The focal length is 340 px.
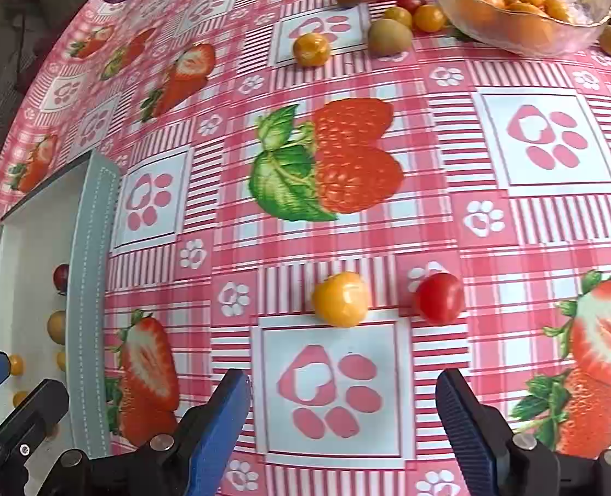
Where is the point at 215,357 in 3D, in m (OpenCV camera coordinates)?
(-0.048, 0.056, 0.166)

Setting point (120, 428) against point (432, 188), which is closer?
point (432, 188)

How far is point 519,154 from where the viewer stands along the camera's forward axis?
0.466ft

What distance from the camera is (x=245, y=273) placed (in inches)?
6.81

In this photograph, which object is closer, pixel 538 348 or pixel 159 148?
pixel 538 348

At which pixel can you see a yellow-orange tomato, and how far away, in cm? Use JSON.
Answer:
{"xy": [341, 299], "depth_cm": 13.3}

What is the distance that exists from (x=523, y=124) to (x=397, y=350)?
0.137 metres

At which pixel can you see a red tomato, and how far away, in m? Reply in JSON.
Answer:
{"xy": [439, 297], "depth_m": 0.121}

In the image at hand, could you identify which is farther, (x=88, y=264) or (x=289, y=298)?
(x=88, y=264)

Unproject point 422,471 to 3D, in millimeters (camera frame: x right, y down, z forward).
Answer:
(49, 96, 116)

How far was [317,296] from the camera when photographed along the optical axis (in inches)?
5.43

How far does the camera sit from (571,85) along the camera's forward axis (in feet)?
0.462

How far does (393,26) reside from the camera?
16.7cm

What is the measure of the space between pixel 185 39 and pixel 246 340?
0.988 ft

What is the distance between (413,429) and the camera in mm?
123

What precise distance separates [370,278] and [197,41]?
279 mm

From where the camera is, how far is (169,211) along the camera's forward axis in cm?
20.8

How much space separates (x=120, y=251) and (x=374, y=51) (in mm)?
214

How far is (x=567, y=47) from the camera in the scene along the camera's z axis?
123 mm
